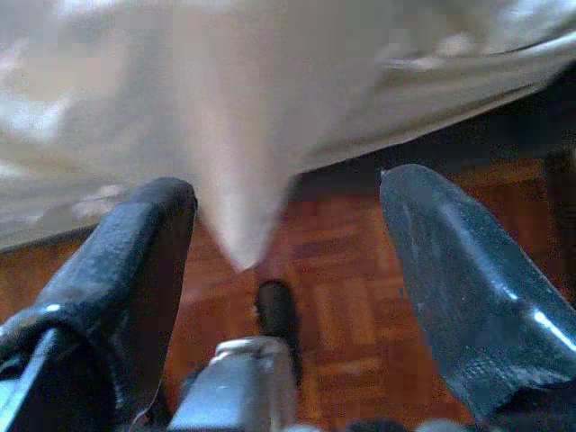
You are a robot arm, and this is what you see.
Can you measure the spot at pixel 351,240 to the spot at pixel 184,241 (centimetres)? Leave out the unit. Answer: 63
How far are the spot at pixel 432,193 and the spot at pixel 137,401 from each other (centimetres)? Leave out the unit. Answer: 7
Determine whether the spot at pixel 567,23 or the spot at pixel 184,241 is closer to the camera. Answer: spot at pixel 184,241
